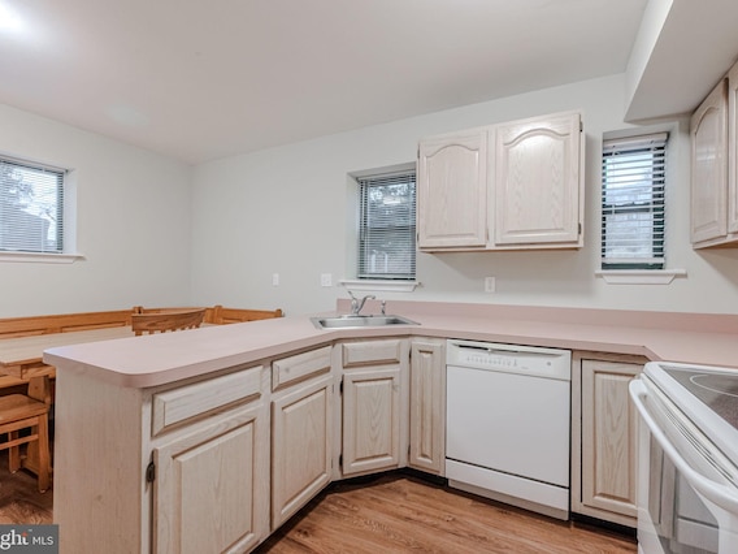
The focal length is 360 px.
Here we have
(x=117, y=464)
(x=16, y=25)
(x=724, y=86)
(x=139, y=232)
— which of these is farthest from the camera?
(x=139, y=232)

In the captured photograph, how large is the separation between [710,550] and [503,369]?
1058 mm

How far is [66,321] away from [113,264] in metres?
0.59

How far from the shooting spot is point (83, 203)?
10.0 feet

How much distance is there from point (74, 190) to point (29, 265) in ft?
2.20

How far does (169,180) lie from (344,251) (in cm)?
207

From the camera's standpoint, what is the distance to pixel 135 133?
3078 millimetres

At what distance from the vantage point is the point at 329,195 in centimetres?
302

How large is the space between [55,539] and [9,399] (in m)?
1.25

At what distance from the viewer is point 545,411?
1652mm

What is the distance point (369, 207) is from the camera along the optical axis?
9.93 ft

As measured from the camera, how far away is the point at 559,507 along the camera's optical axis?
5.36 ft

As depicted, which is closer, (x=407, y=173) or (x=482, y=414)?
(x=482, y=414)

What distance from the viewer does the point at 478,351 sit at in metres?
1.81

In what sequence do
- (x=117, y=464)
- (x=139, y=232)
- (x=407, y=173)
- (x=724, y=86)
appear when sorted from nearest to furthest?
(x=117, y=464), (x=724, y=86), (x=407, y=173), (x=139, y=232)

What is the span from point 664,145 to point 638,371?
146cm

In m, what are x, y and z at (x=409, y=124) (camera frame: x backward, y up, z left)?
(-2.67, 1.14, -0.31)

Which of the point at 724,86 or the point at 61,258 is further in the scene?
the point at 61,258

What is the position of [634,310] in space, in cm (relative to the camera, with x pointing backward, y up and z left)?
(-198, -19, -151)

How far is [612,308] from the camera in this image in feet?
6.68

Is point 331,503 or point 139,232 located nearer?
point 331,503

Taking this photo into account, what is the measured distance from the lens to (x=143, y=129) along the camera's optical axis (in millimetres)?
3000

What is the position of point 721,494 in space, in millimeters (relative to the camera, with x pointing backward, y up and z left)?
(-600, -379, -616)
